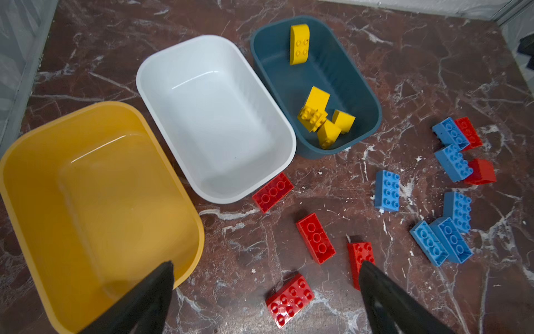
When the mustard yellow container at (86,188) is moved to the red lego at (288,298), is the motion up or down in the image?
down
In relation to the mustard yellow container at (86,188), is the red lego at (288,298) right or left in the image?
right
